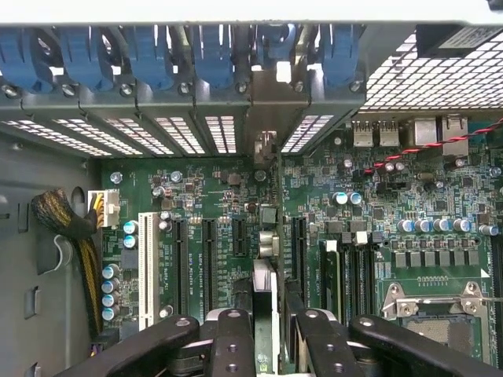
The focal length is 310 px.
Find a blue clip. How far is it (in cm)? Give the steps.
Position in the image: (86, 59)
Edge pixels: (64, 63), (107, 54)
Span in the image = sqrt((107 - 64)**2 + (63 - 54)**2) = 44 px
Actual span ~ 1.3 cm
Depth = focal length * actual span / span in the image = 310 * 1.3 / 44 = 9.2 cm
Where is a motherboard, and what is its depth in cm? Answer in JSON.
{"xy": [390, 239], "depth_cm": 21.8}
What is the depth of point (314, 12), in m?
0.070
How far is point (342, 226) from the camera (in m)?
0.213
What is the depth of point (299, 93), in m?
0.112
